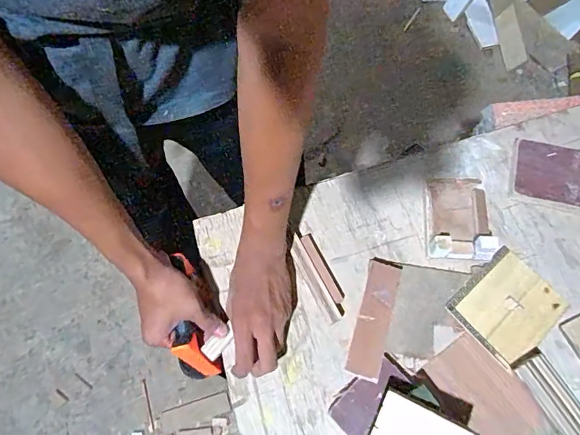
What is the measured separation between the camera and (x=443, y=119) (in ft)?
5.09

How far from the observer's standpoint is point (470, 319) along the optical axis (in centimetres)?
51.7

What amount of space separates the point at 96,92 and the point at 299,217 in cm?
30.7

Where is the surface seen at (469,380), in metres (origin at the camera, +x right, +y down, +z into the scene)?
(0.210, 0.190, 0.505)

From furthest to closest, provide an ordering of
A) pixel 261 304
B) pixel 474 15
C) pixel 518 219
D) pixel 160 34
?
pixel 474 15 > pixel 518 219 > pixel 261 304 > pixel 160 34

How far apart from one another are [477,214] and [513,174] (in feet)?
0.31

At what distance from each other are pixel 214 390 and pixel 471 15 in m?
1.64

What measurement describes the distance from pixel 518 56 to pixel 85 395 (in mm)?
1791

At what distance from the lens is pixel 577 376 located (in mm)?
499

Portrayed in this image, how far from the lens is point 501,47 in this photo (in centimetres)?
156.3

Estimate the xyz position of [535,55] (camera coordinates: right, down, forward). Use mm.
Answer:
(936, -619, 1611)

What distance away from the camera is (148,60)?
399mm

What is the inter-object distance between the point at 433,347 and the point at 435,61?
1.46m

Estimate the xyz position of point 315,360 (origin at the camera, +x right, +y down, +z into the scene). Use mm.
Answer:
(31, 174, 528)

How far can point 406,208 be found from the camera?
1.962 feet

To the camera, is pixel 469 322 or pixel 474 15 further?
pixel 474 15

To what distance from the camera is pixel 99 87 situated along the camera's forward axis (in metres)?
0.38

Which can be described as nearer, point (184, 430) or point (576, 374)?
point (576, 374)

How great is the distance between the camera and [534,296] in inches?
21.05

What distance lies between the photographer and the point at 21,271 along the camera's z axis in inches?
51.86

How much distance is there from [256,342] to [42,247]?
113.0 centimetres

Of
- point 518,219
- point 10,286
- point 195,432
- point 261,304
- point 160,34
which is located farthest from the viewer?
point 10,286

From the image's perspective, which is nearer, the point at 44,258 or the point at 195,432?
the point at 195,432
